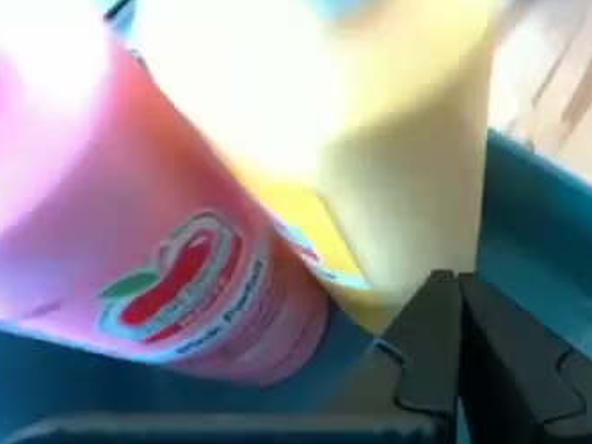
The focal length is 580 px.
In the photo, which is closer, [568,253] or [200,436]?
[200,436]

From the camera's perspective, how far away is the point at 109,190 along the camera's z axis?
0.084 meters

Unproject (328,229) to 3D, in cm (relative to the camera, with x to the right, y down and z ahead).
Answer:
(0.6, 0.1, 9.4)

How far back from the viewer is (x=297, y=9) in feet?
0.225

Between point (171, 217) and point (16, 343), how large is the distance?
93mm

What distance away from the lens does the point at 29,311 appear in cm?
8.9

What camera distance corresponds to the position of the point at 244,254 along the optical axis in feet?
0.398

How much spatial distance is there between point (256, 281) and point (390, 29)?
0.245 feet

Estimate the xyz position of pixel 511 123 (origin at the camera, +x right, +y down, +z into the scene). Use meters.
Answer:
(0.082, -0.038, 0.208)

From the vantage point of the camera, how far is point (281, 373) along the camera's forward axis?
185 mm

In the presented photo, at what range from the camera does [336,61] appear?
2.68 inches

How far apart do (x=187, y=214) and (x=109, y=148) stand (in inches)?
0.88

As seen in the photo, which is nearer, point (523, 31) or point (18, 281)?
point (18, 281)

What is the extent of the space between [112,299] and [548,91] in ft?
0.587

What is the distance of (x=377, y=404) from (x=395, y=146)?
0.101 ft

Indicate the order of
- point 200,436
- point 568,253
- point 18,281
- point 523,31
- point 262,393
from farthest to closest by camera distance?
point 523,31, point 262,393, point 568,253, point 18,281, point 200,436

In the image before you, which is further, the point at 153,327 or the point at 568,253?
the point at 568,253

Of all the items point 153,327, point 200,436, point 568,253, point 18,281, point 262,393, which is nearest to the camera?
point 200,436

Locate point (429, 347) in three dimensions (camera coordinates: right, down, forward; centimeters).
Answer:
(1.7, 1.6, 7.3)

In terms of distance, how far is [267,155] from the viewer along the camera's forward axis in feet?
0.240

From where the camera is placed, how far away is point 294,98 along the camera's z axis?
69 mm

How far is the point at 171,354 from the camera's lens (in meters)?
0.125
